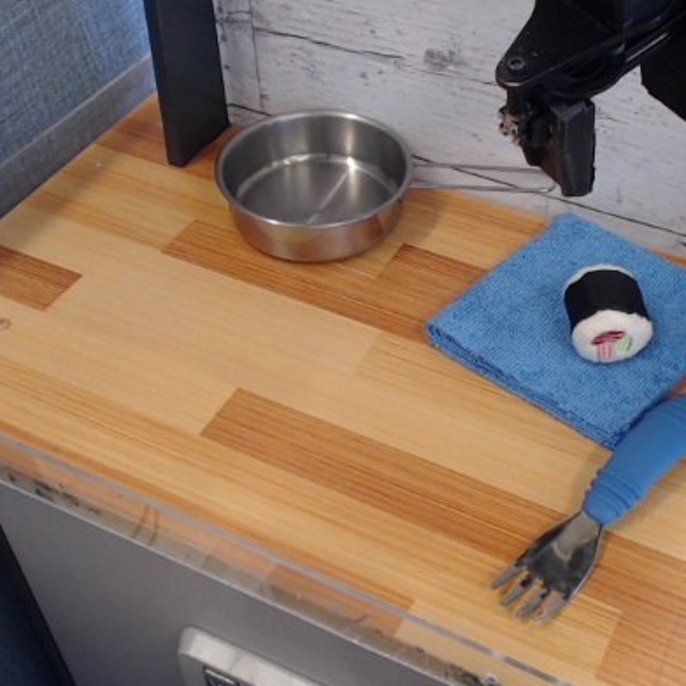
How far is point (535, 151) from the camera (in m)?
0.381
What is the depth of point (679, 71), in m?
0.383
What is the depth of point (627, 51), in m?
0.350
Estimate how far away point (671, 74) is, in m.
0.388
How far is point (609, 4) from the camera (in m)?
0.322
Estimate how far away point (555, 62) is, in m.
0.327
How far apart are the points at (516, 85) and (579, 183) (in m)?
0.058
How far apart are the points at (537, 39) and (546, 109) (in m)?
0.022
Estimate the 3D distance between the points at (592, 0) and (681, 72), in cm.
6.8
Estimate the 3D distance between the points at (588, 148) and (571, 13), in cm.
4.4
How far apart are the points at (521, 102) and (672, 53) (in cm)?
7.9
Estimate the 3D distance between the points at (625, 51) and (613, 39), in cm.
2.3
